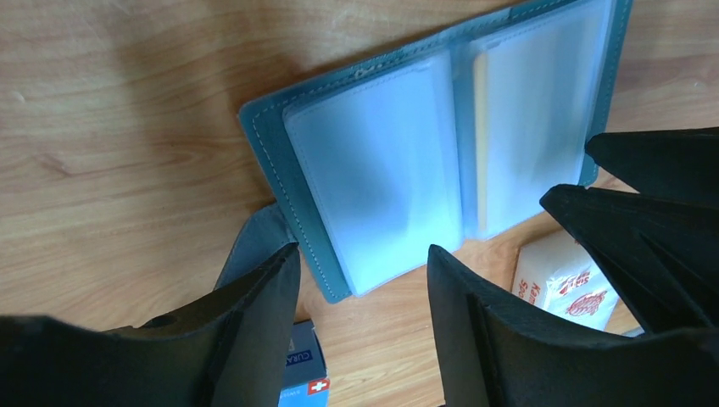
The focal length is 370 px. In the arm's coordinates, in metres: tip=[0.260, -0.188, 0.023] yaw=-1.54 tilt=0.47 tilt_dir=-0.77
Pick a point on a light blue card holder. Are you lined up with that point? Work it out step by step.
Light blue card holder: pixel (415, 146)
Spot straight below the gripper: (358, 243)
Error right in the image ≈ 0.022 m
Error up in the image ≈ 0.040 m
Image right, in the arm's axes = (cos(yaw), sin(yaw)) = (cos(-1.54), sin(-1.54)) = (0.031, -1.000)
Image up, in the arm's axes = (-sin(yaw), cos(yaw)) = (1.000, 0.031)
Move = error right × image right + error up × image up = 0.022 × (0.031, -1.000) + 0.040 × (1.000, 0.031) = (0.041, -0.021) m
Goal = tip + move = (0.260, -0.188) + (0.041, -0.021) = (0.301, -0.209) m
Distance to move = √(0.041² + (-0.021)²) = 0.046 m
Lined up (within 0.02 m)? 0.046 ≥ 0.02, so no
